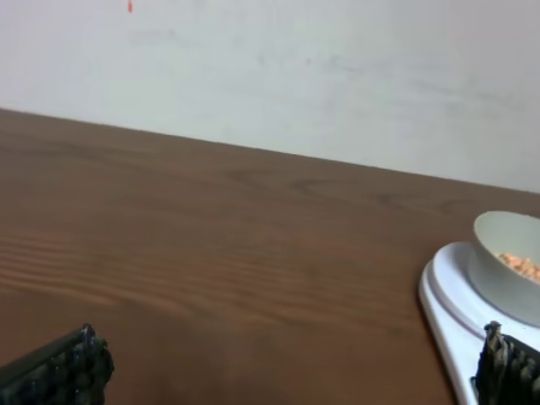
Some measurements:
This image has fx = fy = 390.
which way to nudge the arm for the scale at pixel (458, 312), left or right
Right, as far as I can tell.
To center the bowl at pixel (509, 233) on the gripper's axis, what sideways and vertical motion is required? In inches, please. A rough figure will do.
To line the gripper up with the bowl at pixel (509, 233) in its own frame, it should move 8 in to the right and 4 in down.
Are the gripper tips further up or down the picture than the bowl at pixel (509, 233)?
In the picture, the gripper tips appear further down.
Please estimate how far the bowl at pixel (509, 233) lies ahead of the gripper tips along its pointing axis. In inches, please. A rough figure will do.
That'd be 10 in.
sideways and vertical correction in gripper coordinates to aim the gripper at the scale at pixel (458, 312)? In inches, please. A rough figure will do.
Go 5 in to the right and 6 in down.
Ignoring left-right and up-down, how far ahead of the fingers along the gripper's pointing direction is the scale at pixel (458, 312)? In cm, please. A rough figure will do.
Still 18 cm.
